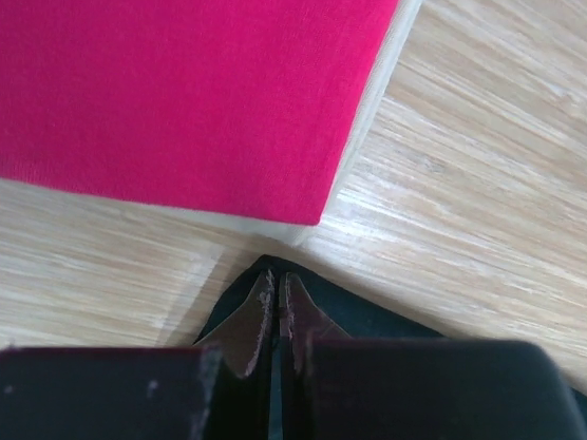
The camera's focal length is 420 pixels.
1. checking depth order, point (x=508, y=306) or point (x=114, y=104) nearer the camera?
point (x=114, y=104)
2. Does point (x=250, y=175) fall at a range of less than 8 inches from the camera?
yep
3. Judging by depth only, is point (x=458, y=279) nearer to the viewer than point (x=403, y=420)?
nope
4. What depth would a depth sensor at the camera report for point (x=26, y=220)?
approx. 5.3 inches
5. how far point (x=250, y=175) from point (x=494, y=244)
approx. 4.8 inches
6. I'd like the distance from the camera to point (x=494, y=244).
approx. 7.0 inches
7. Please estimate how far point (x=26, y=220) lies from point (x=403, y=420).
approx. 5.6 inches
